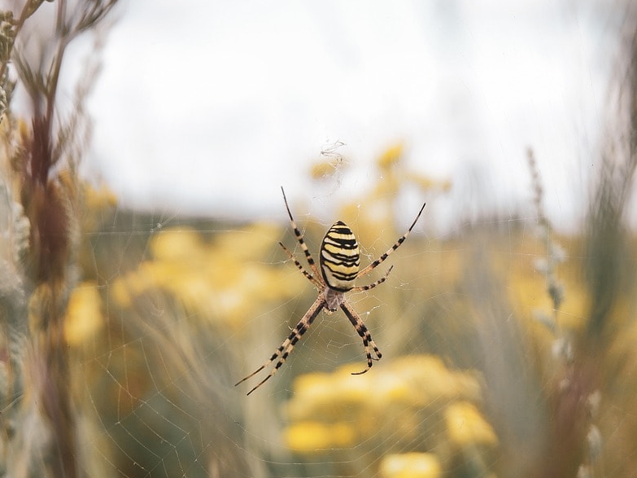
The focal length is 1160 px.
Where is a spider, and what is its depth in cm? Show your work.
Position in the image: (331, 287)
Opposite edges: (250, 394), (423, 204)
Size in pixels = √((423 − 250)² + (394 − 204)²) = 257 px
Actual size ≈ 4.4 cm
Distance from the camera = focal length × actual size / size in pixels = 1160 × 4.4 / 257 = 19.9 cm
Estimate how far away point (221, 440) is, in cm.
14.5
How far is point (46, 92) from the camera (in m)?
0.105
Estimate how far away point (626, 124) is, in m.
0.137
